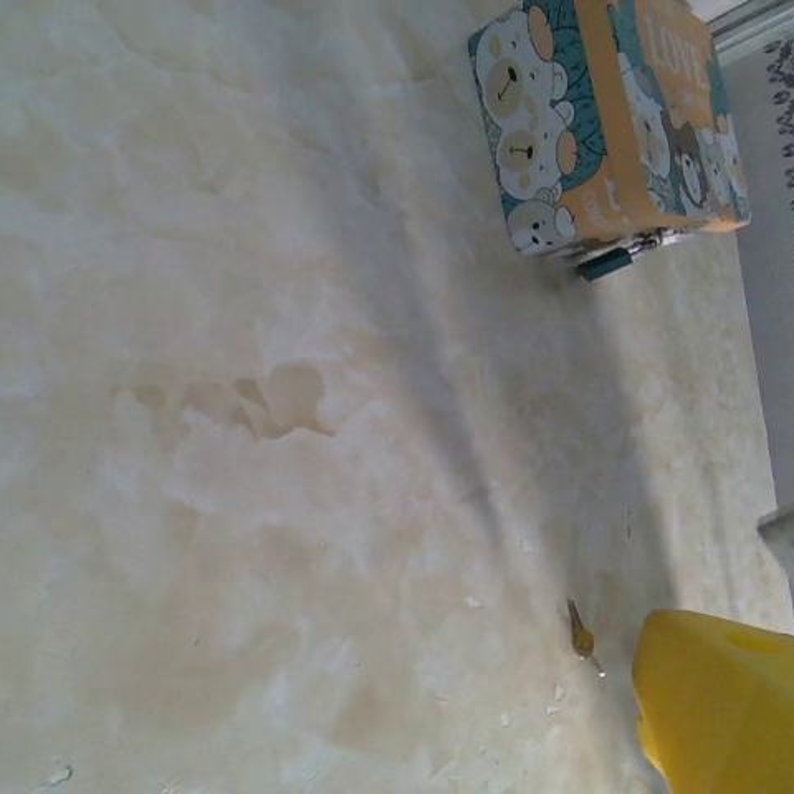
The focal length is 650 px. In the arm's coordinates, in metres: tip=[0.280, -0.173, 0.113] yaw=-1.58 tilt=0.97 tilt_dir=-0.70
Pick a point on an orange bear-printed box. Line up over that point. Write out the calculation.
Orange bear-printed box: pixel (601, 91)
Spot straight below the gripper: (41, 602)
Gap right in the picture ≈ 0.208 m
Gap up in the picture ≈ 0.223 m
Picture right, in the arm's axes = (cos(yaw), sin(yaw)) = (cos(-1.58), sin(-1.58)) = (-0.009, -1.000)
Picture up, in the arm's axes = (-sin(yaw), cos(yaw)) = (1.000, -0.009)
Move = gap right · picture right + gap up · picture up = 0.208 · (-0.009, -1.000) + 0.223 · (1.000, -0.009) = (0.221, -0.210) m
Goal = tip + move = (0.280, -0.173) + (0.221, -0.210) = (0.501, -0.383) m
Length of the move = √(0.221² + (-0.210)²) = 0.305 m
Already lined up (within 0.02 m)? 0.305 ≥ 0.02, so no
